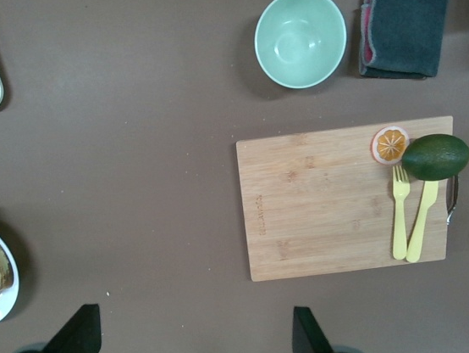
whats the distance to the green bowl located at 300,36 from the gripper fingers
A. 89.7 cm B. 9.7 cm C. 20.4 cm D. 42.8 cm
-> D.
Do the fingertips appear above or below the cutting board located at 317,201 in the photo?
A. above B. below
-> B.
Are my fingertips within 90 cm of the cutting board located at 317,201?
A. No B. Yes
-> B.
